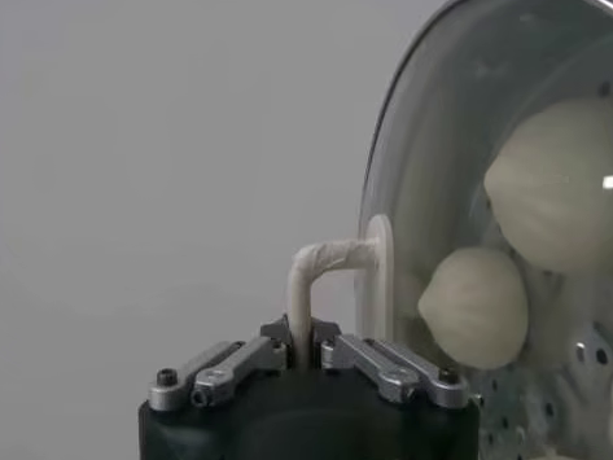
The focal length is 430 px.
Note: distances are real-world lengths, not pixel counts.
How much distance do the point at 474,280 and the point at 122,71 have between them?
0.423m

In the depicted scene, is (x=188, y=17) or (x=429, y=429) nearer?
(x=429, y=429)

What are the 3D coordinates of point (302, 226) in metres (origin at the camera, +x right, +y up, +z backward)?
(-0.006, 0.004, -0.489)

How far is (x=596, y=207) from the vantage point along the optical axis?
9.34 inches

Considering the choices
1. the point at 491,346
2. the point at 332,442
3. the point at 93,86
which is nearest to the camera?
the point at 332,442

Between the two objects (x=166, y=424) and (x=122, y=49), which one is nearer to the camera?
(x=166, y=424)

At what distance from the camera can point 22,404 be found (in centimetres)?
43.7

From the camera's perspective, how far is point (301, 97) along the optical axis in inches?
19.35

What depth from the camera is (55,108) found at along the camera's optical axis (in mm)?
451

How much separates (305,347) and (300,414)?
68 millimetres

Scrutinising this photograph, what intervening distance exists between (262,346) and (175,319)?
31.6 cm

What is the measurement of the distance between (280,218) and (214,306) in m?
0.124

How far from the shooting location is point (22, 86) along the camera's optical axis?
1.467 ft

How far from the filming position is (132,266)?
18.08 inches

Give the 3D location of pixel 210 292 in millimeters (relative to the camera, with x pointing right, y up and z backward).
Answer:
(-108, -70, -473)

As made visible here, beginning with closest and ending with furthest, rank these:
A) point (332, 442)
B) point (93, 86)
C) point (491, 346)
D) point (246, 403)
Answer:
point (332, 442)
point (246, 403)
point (491, 346)
point (93, 86)

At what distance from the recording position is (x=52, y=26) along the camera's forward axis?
45.6 centimetres

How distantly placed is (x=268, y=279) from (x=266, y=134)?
0.165 meters

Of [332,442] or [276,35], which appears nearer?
[332,442]

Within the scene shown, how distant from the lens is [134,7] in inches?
18.47

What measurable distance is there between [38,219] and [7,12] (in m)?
0.238

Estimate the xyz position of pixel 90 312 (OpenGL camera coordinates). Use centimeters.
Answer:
(-23.9, -9.1, -45.1)

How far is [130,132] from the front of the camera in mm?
462
